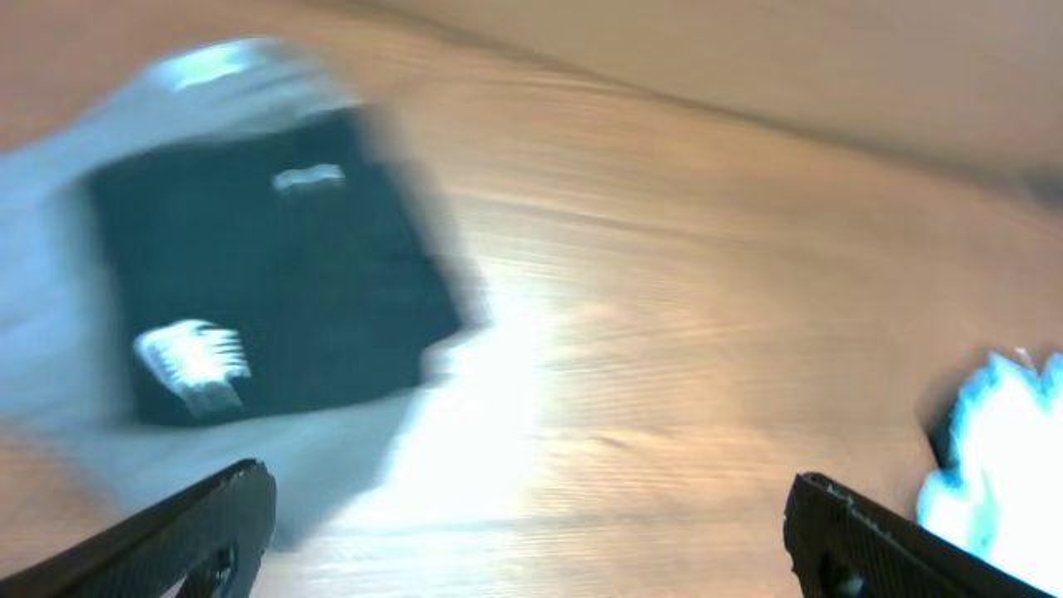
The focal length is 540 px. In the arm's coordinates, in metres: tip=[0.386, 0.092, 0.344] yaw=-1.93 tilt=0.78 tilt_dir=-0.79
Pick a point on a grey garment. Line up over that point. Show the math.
Grey garment: at (323, 449)
Where the gripper would land: (359, 444)
Offset right in the picture ~ -0.025 m
Offset up in the picture ~ -0.003 m
Picture right, in the arm's axes = (cos(yaw), sin(yaw)) = (cos(-1.93), sin(-1.93)) = (-0.352, -0.936)
Picture up, in the arm's axes = (-sin(yaw), cos(yaw)) = (0.936, -0.352)
Move = offset right * picture right + offset up * picture up = -0.025 * (-0.352, -0.936) + (-0.003) * (0.936, -0.352) = (0.006, 0.024) m
Target = tip + move = (0.386, 0.092) + (0.006, 0.024) = (0.392, 0.116) m
Length of the move = sqrt(0.006**2 + 0.024**2) = 0.025 m
Lined up already (within 0.02 m)? 0.025 >= 0.02, so no
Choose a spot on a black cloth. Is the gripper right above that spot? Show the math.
Black cloth: at (301, 266)
Where the gripper would land: (359, 444)
Offset right in the picture ~ -0.048 m
Offset up in the picture ~ 0.099 m
Picture right, in the arm's axes = (cos(yaw), sin(yaw)) = (cos(-1.93), sin(-1.93)) = (-0.352, -0.936)
Picture up, in the arm's axes = (-sin(yaw), cos(yaw)) = (0.936, -0.352)
Move = offset right * picture right + offset up * picture up = -0.048 * (-0.352, -0.936) + 0.099 * (0.936, -0.352) = (0.110, 0.010) m
Target = tip + move = (0.386, 0.092) + (0.110, 0.010) = (0.496, 0.102) m
Length of the move = sqrt(0.110**2 + 0.010**2) = 0.110 m
Lined up (within 0.02 m)? 0.110 >= 0.02, so no
